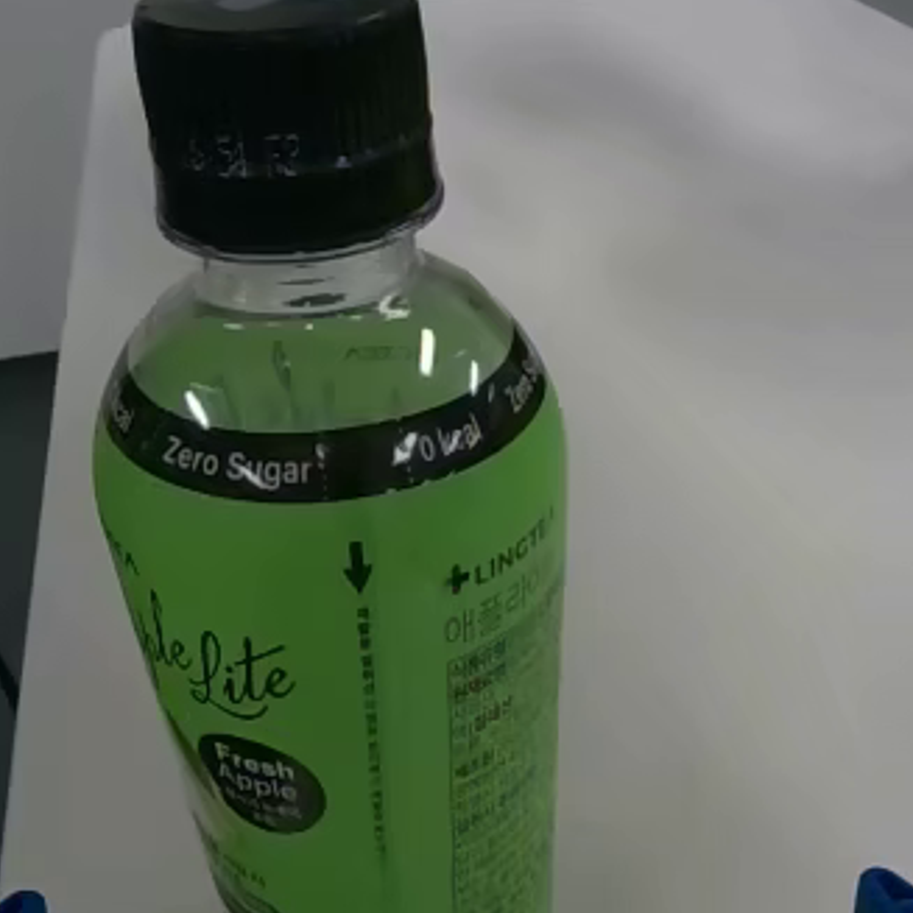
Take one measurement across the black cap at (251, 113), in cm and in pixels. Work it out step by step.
Actual size ≈ 2.9 cm
Endpoints: (148, 125), (426, 93)
Size in pixels = √((426 - 148)² + (125 - 93)²) = 280 px
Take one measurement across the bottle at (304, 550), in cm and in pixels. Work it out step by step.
Actual size ≈ 5.7 cm
Endpoints: (110, 550), (562, 550)
Size in pixels = 562 - 110 = 452 px
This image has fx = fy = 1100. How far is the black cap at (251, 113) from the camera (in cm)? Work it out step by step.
Distance = focal length · actual size / size in pixels = 1100 · 2.9 / 280 = 11.4 cm
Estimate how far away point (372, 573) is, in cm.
12.4
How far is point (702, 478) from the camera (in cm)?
39.6
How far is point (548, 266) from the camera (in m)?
0.529
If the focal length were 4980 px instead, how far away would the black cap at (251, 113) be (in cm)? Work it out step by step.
Distance = focal length · actual size / size in pixels = 4980 · 2.9 / 280 = 51.6 cm
